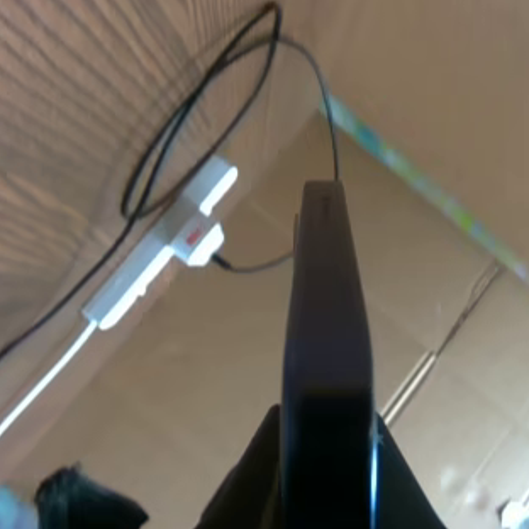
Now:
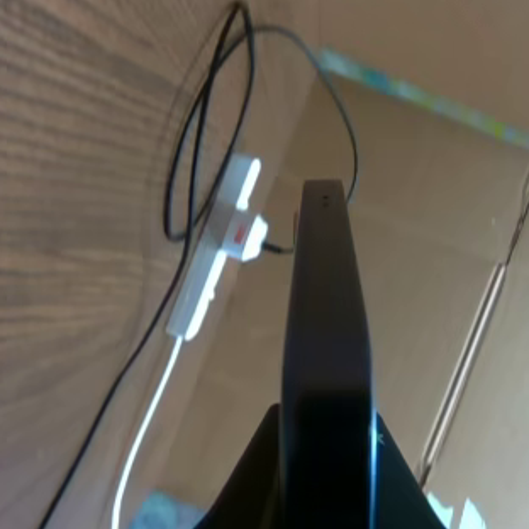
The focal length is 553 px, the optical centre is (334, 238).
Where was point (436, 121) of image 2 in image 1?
[412, 196]
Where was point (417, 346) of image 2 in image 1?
hidden
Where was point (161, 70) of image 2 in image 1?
[183, 32]
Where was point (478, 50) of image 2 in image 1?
[476, 140]
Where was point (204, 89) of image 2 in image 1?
[211, 71]
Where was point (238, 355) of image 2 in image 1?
[143, 364]
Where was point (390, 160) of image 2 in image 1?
[358, 218]
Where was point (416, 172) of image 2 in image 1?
[379, 237]
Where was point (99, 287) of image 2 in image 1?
[33, 233]
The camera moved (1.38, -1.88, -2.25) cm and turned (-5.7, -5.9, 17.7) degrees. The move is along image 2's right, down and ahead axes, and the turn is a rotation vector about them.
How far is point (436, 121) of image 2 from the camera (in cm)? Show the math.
Match in image 1: (412, 196)
Lens distortion: small
Without the rotation = (412, 196) rotated by (5.7, 5.9, -17.7) degrees = (446, 108)
Parallax in y = 108 - 121 = -13 px
Pixels from centre = 108 - 238 = -130 px
Depth = (focal length * move down - pixels from centre * move ahead) / parallax = (553 * (-1.88) - (-130) * (-2.25)) / (-13) = (-1039.64 - 292.5) / (-13) = -1332.14 / (-13) = 102.5 cm
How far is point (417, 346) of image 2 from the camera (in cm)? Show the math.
Match in image 1: hidden, so can't triangulate
Depth by eye: about 100.8 cm
